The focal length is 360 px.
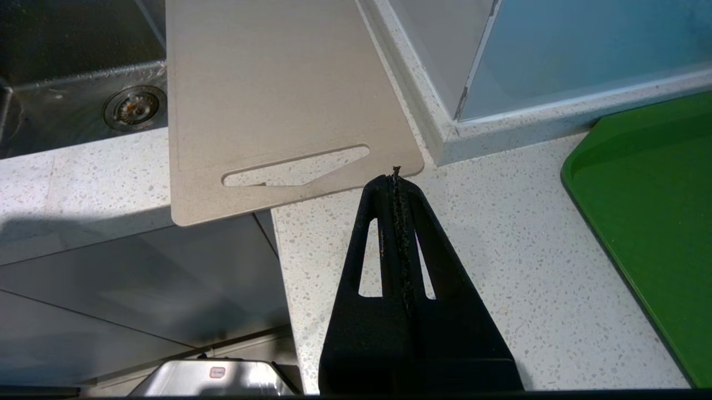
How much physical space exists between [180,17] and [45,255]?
12.74 inches

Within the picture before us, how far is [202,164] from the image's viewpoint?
14.22 inches

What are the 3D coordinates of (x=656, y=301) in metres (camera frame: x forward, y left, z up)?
(0.286, -0.239, -0.080)

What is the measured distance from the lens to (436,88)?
33.6cm

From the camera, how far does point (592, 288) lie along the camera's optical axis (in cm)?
29.6

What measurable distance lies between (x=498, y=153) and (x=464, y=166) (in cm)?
4.1

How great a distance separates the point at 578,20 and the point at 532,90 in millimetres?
68

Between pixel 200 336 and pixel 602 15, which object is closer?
pixel 602 15

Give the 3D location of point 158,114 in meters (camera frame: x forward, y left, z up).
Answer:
(0.699, 0.392, 0.170)

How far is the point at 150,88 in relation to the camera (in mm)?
725

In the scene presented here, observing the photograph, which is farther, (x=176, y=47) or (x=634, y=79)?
(x=176, y=47)

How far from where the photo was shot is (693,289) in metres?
0.291

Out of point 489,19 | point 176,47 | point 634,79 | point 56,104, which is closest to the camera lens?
point 489,19

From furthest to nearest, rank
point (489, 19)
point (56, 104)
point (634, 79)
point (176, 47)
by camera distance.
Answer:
point (56, 104)
point (176, 47)
point (634, 79)
point (489, 19)

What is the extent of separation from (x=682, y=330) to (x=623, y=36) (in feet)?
0.762

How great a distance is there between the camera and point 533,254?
1.020 ft

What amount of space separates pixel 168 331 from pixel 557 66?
2.532 ft

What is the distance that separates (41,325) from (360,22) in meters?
0.633

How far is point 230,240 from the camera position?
43.8 centimetres

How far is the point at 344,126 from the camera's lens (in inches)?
14.89

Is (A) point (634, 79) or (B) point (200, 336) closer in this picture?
(A) point (634, 79)

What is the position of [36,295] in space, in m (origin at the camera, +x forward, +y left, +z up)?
(0.441, 0.400, -0.116)

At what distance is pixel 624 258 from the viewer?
0.306m
